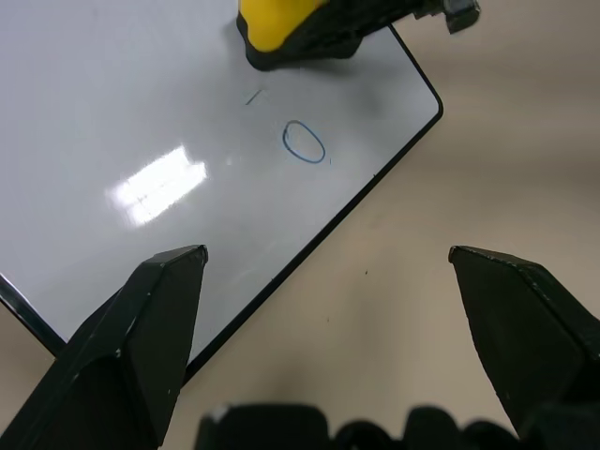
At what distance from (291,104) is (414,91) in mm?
113

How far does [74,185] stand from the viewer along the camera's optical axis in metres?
0.144

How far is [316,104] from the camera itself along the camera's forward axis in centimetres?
21.8

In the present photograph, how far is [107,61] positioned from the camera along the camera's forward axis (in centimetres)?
16.1

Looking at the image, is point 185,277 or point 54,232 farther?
point 54,232

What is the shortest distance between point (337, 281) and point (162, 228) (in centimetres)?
8.8

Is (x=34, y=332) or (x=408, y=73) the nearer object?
(x=34, y=332)

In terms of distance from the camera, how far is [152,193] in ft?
0.519

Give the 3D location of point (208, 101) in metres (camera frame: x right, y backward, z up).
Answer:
(-0.045, -0.182, 0.062)

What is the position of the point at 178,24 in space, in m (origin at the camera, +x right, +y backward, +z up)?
(-0.060, -0.182, 0.101)

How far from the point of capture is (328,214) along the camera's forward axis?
0.206 meters

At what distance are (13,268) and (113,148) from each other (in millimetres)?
58

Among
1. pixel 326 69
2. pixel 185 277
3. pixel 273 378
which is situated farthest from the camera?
pixel 326 69

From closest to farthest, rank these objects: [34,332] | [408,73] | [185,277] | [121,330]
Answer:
[121,330], [185,277], [34,332], [408,73]

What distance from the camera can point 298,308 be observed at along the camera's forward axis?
17.8 centimetres

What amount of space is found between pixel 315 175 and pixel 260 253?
57 millimetres

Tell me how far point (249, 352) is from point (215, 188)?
0.076 m

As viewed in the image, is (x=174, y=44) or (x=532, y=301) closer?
(x=532, y=301)

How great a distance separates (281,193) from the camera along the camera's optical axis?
0.193 meters

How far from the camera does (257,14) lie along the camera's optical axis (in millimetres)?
178

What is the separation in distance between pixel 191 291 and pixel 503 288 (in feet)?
0.237

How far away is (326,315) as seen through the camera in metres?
0.177

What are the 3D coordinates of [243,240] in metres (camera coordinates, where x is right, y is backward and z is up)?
(-0.026, -0.176, -0.006)
